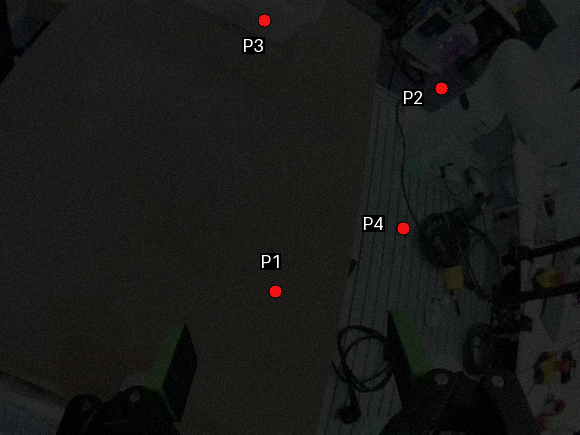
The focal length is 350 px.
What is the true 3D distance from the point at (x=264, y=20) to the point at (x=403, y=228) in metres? 0.545
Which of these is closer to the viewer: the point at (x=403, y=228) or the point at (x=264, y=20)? point at (x=264, y=20)
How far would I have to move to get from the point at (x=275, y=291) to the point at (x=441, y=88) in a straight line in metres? 2.620
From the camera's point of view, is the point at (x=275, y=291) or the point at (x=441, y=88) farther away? point at (x=441, y=88)
